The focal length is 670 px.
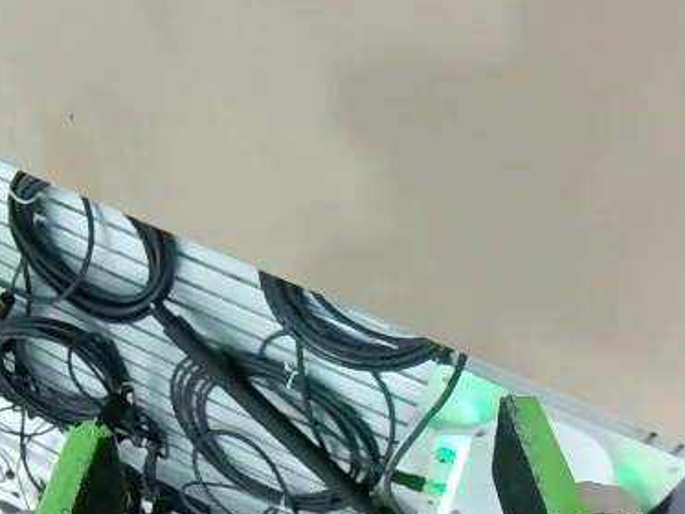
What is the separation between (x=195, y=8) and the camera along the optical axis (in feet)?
0.998

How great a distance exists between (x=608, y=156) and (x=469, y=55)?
0.070m

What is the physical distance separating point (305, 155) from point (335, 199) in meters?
0.026

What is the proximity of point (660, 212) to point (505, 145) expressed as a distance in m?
0.071

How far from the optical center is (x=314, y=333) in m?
0.468

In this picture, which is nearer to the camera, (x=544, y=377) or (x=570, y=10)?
(x=570, y=10)

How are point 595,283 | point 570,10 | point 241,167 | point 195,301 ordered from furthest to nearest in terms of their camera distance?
point 195,301 → point 241,167 → point 595,283 → point 570,10

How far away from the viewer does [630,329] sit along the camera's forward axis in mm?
289

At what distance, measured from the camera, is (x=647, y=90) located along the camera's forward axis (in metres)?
0.235

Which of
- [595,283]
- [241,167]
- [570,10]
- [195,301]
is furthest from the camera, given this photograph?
[195,301]

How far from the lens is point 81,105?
0.373 m

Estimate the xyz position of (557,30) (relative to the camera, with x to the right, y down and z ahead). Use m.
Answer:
(0.084, -0.087, 0.239)

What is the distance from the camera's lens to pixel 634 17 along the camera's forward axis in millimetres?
223

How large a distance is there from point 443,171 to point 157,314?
30.6cm

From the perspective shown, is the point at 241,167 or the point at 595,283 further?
the point at 241,167

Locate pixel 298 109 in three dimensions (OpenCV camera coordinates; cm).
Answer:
(-2.0, -7.0, 31.0)

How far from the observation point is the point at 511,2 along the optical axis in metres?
0.242

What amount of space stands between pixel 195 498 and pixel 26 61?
0.479 meters

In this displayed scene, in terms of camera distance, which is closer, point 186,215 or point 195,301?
point 186,215

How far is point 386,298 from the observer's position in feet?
1.129

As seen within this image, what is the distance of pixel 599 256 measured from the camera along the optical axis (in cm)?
27.9

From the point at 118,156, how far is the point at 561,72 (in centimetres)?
25.6

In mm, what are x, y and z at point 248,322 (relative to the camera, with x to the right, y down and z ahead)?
(-73, 51, 515)
